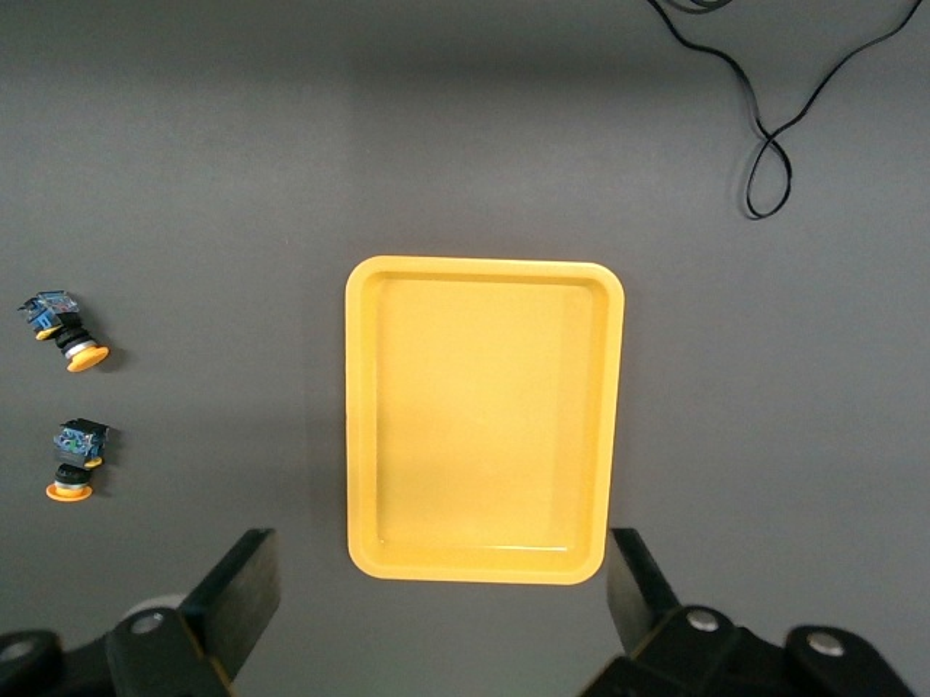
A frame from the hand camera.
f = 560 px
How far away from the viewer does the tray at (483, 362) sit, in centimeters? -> Maybe 57.0 cm.
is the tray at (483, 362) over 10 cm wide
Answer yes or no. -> yes
